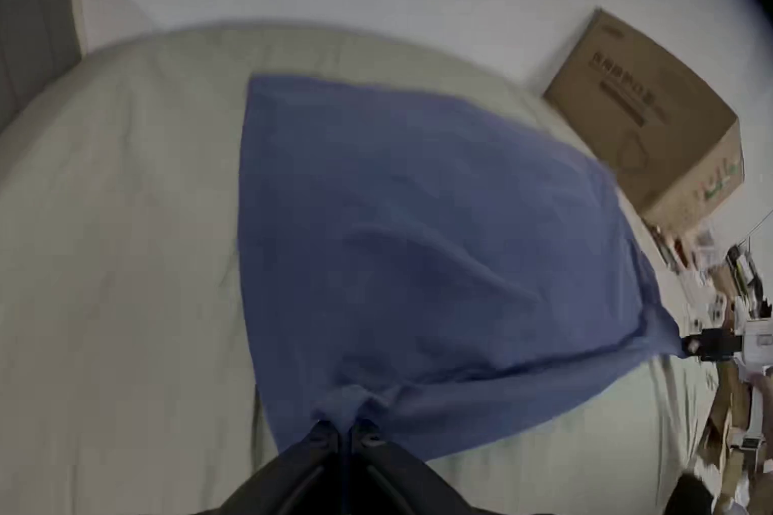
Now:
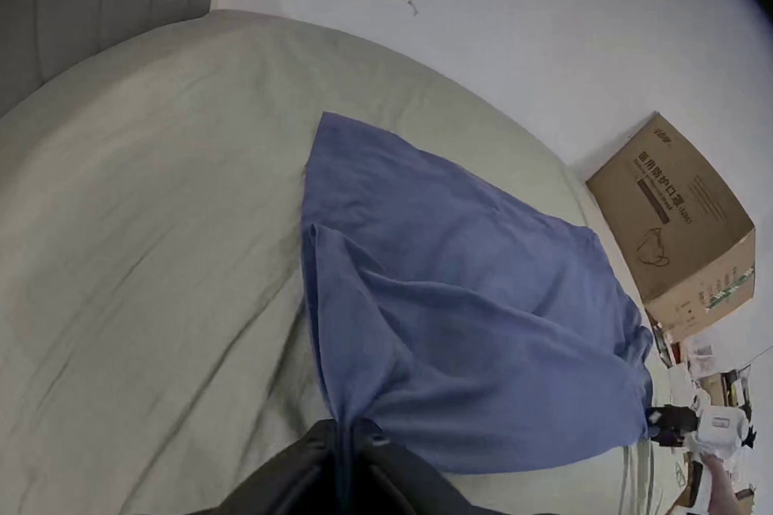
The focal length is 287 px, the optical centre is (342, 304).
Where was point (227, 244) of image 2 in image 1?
[153, 367]
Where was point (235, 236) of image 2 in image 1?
[159, 351]
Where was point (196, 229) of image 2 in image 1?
[109, 359]
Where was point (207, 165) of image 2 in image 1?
[96, 244]
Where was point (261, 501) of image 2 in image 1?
on the gripper
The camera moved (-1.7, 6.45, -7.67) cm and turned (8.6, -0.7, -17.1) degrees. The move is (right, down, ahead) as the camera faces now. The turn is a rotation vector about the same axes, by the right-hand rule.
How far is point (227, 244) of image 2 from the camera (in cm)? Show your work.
Match in image 1: (153, 367)
Lens distortion: too large to triangulate
Depth ≈ 19.6 cm
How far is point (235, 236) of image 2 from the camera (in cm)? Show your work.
Match in image 1: (159, 351)
Lens distortion: too large to triangulate
Depth ≈ 20.0 cm
